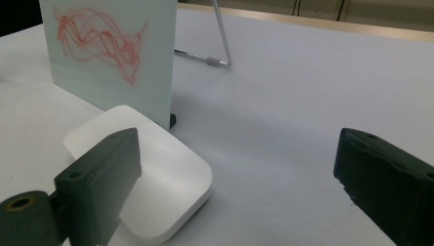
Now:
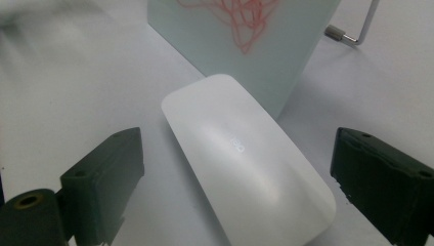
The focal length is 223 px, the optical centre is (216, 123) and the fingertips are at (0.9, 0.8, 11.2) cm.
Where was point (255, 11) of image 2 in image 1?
[130, 51]
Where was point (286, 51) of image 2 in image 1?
[157, 73]
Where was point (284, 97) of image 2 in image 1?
[166, 109]
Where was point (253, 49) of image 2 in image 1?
[137, 79]
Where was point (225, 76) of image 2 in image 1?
[121, 106]
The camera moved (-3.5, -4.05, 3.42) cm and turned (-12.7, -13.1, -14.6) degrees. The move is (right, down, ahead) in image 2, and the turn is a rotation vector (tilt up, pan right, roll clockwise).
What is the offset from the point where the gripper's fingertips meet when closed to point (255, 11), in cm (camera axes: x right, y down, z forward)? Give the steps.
In image 1: (130, 51)
Lens distortion: small
Corrected for the turn = (130, 51) rotated by (12.7, 13.1, 14.6) degrees = (206, -18)
Parallax in x = 206 − 255 = -49 px
Pixels from centre = 206 − 216 = -10 px
Depth = (focal length × move right − pixels from centre × move ahead) ÷ parallax = (223 × (-3.5) − (-10) × 3.42) ÷ (-49) = (-780.5 − (-34.2)) ÷ (-49) = -746.3 ÷ (-49) = 15.2 cm
Right of the camera = (x − centre x) × depth ÷ focal length = (255 − 216) × 15.2 ÷ 223 = 2.7 cm
Down from the camera = (y − centre y) × depth ÷ focal length = (11 − 123) × 15.2 ÷ 223 = -7.6 cm
From the fingertips = (right, down, depth) − fingertips = (2.7, -7.6, 15.2) − (0.9, 0.8, 11.2) = (1.8, -8.4, 4.0) cm
Would closing now pinch that exact spot? no
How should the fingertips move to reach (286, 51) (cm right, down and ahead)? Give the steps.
In image 1: (157, 73)
Lens distortion: small
Corrected for the turn = (157, 73) rotated by (12.7, 13.1, 14.6) degrees = (228, 12)
Parallax in x = 228 − 286 = -58 px
Pixels from centre = 228 − 216 = 12 px
Depth = (focal length × move right − pixels from centre × move ahead) ÷ parallax = (223 × (-3.5) − 12 × 3.42) ÷ (-58) = (-780.5 − 41.04) ÷ (-58) = -821.54 ÷ (-58) = 14.2 cm
Right of the camera = (x − centre x) × depth ÷ focal length = (286 − 216) × 14.2 ÷ 223 = 4.5 cm
Down from the camera = (y − centre y) × depth ÷ focal length = (51 − 123) × 14.2 ÷ 223 = -4.6 cm
From the fingertips = (right, down, depth) − fingertips = (4.5, -4.6, 14.2) − (0.9, 0.8, 11.2) = (3.6, -5.4, 3.0) cm
Would closing now pinch that exact spot? no
